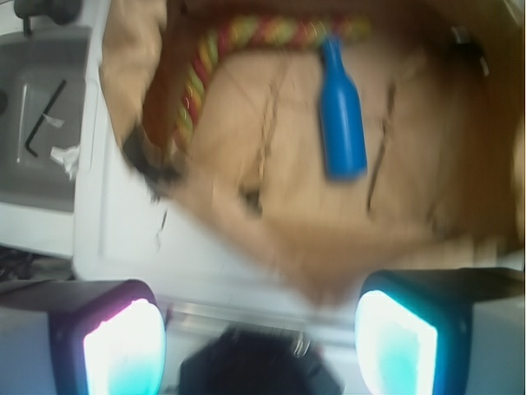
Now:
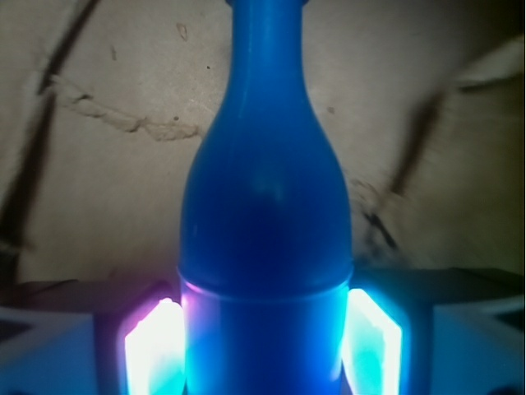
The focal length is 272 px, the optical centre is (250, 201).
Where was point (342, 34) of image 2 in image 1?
[371, 69]
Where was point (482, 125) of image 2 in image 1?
[426, 84]
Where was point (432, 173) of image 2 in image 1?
[413, 104]
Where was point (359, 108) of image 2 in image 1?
[382, 90]
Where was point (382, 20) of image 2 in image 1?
[382, 61]
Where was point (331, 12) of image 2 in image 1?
[365, 63]
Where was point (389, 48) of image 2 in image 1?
[387, 69]
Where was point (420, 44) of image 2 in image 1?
[397, 65]
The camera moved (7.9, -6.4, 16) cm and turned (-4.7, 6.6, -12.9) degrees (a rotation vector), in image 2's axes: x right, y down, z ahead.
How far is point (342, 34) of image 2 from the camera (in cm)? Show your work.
Same point in image 1: (371, 69)
Lens distortion: too large to triangulate
Depth ≈ 7.5 cm
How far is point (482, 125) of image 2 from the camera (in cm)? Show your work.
Same point in image 1: (426, 84)
Lens distortion: too large to triangulate
Depth ≈ 7.5 cm
